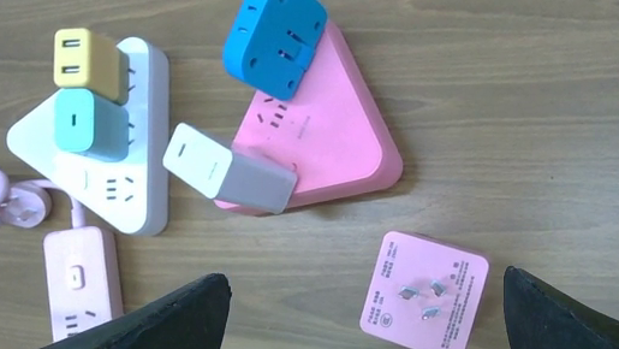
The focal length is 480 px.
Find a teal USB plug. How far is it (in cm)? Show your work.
Location: (91, 123)
Edges: (91, 90), (91, 157)
Size in the image = 157 - 90 = 67 px
Actual size ≈ 4.4 cm
Depth = focal length · actual size / size in the image = 480 · 4.4 / 67 = 31.5 cm
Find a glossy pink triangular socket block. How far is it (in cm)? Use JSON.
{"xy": [328, 132], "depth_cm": 29.6}
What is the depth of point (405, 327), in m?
0.260
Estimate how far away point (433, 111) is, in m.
0.322
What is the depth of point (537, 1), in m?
0.306
